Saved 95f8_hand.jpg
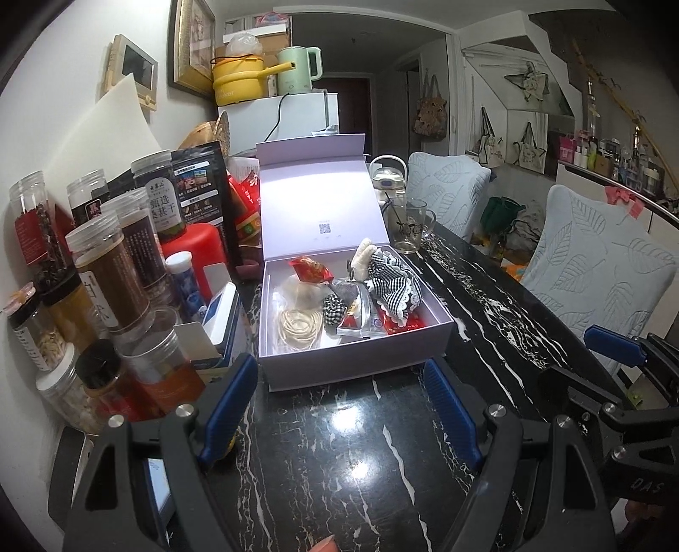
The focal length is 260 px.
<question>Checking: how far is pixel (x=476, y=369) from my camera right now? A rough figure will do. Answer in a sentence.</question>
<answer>Looking through the camera, pixel (x=476, y=369) is about 28 centimeters away.</answer>
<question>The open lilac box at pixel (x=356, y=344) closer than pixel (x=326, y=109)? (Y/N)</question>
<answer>Y</answer>
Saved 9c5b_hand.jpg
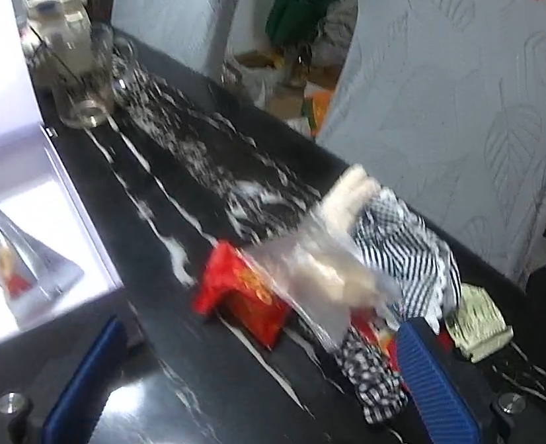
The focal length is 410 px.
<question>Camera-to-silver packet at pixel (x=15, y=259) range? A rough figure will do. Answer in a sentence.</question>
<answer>The camera is separated from the silver packet at pixel (x=15, y=259) by 24 centimeters.</answer>
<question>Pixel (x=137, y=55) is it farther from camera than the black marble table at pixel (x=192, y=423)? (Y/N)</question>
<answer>Y</answer>
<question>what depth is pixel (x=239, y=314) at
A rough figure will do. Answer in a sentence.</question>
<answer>From the viewpoint of this photo, pixel (x=239, y=314) is 26 centimeters away.</answer>
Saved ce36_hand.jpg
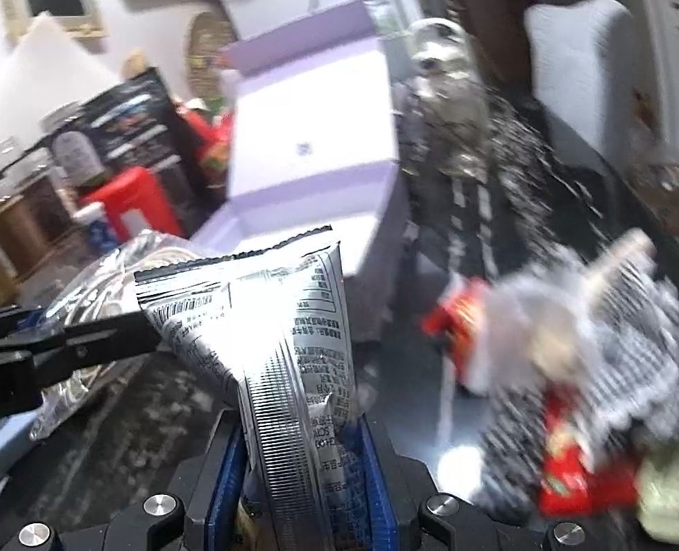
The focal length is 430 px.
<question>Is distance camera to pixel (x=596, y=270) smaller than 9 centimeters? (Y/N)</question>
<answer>N</answer>
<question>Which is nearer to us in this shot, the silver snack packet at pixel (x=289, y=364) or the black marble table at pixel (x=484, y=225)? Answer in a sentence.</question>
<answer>From the camera's viewpoint, the closer of the silver snack packet at pixel (x=289, y=364) and the black marble table at pixel (x=484, y=225) is the silver snack packet.</answer>
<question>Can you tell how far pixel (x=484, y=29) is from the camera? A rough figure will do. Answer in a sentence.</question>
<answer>The camera is separated from pixel (x=484, y=29) by 315 centimeters.</answer>
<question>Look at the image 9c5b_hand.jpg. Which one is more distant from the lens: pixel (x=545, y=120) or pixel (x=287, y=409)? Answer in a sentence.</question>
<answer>Measured from the camera, the farther of pixel (x=545, y=120) and pixel (x=287, y=409) is pixel (x=545, y=120).</answer>
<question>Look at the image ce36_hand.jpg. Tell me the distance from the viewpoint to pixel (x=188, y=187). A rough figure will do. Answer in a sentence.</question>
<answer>Pixel (x=188, y=187) sits 56 centimeters from the camera.</answer>
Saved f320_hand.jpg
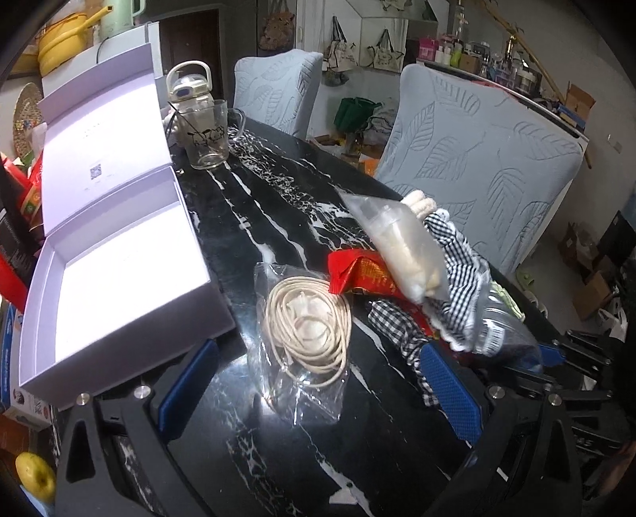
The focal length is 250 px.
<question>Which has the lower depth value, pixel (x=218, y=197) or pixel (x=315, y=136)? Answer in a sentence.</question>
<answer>Looking at pixel (x=218, y=197) and pixel (x=315, y=136), what sits nearer the lens is pixel (x=218, y=197).</answer>
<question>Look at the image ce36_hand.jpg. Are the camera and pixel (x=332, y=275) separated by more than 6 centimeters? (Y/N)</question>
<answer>Y</answer>
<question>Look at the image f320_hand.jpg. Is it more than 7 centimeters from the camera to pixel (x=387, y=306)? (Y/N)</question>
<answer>Y</answer>
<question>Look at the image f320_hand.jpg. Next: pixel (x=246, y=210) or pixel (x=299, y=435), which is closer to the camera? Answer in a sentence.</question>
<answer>Comparing pixel (x=246, y=210) with pixel (x=299, y=435), the nearer to the camera is pixel (x=299, y=435).</answer>
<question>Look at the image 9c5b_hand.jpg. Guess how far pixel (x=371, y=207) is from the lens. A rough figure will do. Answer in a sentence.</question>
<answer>The distance from the camera to pixel (x=371, y=207) comes out to 28 centimeters.</answer>
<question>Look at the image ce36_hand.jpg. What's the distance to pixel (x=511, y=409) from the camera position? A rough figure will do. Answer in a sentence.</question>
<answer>The range from the camera to pixel (x=511, y=409) is 22 centimeters.</answer>
